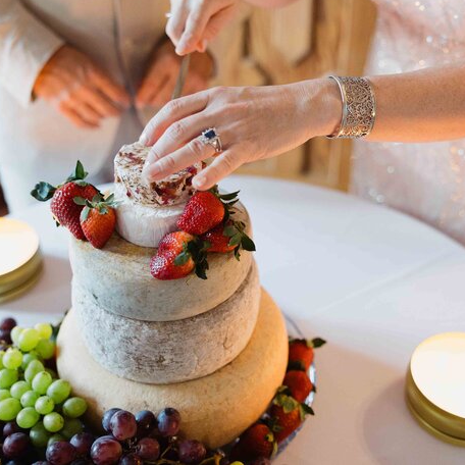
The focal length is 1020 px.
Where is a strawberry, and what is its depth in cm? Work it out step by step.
Position in the image: (67, 199)
Opposite edges: (71, 234), (76, 162)
Size in the image = sqrt((76 - 71)**2 + (234 - 162)**2) = 72 px
Physical size ~ 6.5 cm
Depth = focal length * physical size / size in the image = 1020 * 6.5 / 72 = 92.1 cm
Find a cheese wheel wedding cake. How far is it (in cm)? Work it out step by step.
Position in the image: (173, 309)
Opposite edges: (131, 146), (208, 446)
Size in the image = sqrt((208 - 131)**2 + (446 - 146)**2) = 310 px
Physical size ~ 28.7 cm
Depth = focal length * physical size / size in the image = 1020 * 28.7 / 310 = 94.4 cm
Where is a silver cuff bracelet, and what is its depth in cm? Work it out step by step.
Position in the image: (355, 107)
Opposite edges: (354, 138), (356, 76)
Size in the image = sqrt((356 - 354)**2 + (138 - 76)**2) = 62 px
Physical size ~ 5.8 cm
Depth = focal length * physical size / size in the image = 1020 * 5.8 / 62 = 95.4 cm
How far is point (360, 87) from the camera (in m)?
0.97
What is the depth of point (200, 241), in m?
0.90
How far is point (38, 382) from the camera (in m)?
0.96
